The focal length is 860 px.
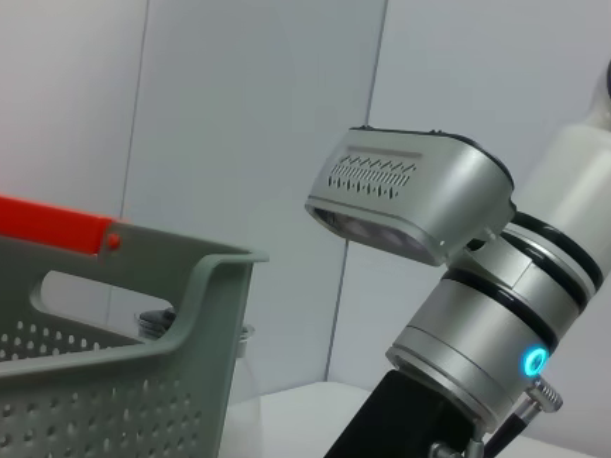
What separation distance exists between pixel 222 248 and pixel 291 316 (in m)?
0.51

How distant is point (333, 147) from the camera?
97.3 centimetres

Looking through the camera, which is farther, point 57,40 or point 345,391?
point 345,391

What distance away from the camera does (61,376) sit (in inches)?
11.75

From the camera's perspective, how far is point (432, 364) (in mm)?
392

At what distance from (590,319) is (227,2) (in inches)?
19.32

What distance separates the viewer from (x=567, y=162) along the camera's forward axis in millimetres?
431

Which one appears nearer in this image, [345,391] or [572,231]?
[572,231]

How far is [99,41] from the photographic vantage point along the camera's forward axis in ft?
2.12

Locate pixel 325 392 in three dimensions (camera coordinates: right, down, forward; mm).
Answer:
(22, 186, 970)

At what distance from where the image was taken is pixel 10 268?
1.708 ft

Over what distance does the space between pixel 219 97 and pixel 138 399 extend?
47.8cm

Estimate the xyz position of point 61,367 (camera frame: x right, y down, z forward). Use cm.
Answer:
(-8.3, 4.7, 28.9)

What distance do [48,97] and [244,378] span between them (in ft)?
0.82

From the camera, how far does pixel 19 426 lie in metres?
0.29

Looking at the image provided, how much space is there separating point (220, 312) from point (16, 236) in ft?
0.64

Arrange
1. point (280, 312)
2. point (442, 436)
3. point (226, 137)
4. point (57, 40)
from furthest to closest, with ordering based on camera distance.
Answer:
1. point (280, 312)
2. point (226, 137)
3. point (57, 40)
4. point (442, 436)

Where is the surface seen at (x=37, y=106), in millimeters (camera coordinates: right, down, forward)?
(-189, -87, 603)

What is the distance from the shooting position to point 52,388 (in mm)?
296

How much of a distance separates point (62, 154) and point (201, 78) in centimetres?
17.2

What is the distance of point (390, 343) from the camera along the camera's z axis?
100.7 centimetres

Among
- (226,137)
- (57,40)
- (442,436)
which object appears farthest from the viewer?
(226,137)
